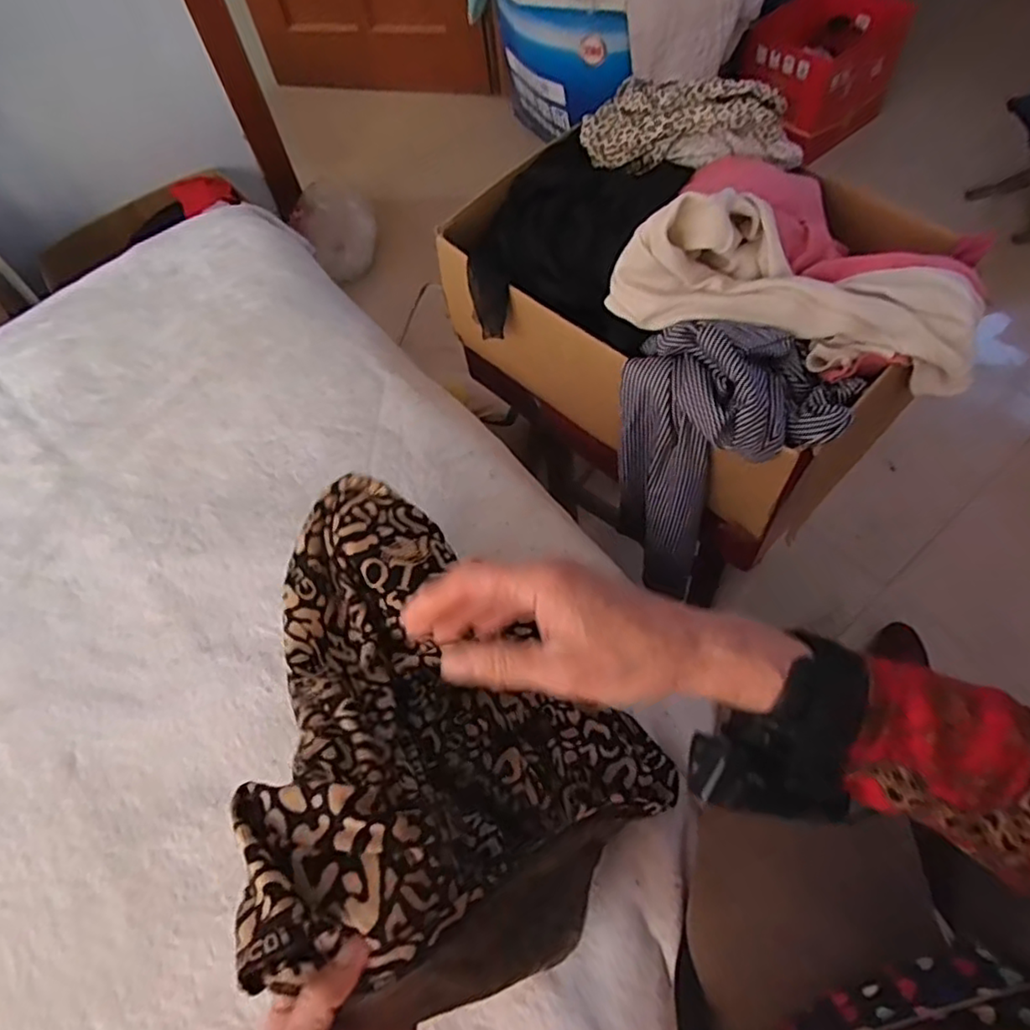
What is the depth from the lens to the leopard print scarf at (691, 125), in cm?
71.8
